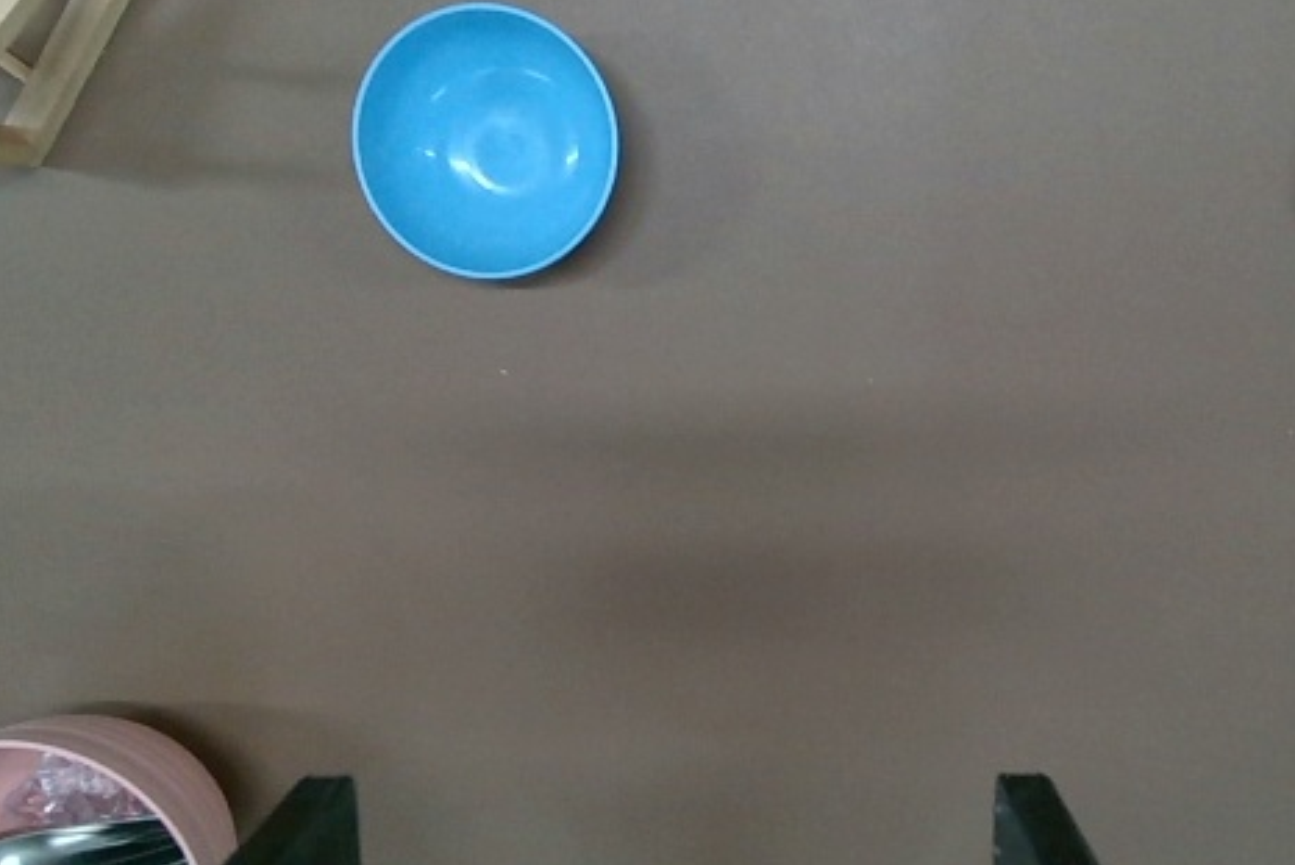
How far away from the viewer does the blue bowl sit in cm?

I'd say 57.0 centimeters.

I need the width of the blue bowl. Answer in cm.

Probably around 13.2 centimeters.

